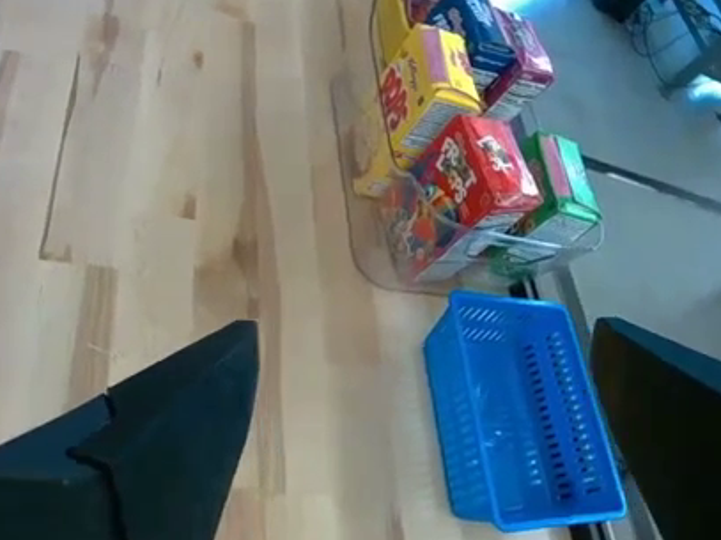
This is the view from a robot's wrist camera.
Camera frame question: should the TCP go up or down to point at the blue basket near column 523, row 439?
A. down B. up
=> A
How far must I push the gripper forward so the fingertips line up with the blue basket?
A. 4 inches B. 6 inches C. 10 inches
=> C
does the tool need to go right to center on the blue basket
A. No B. Yes
=> B
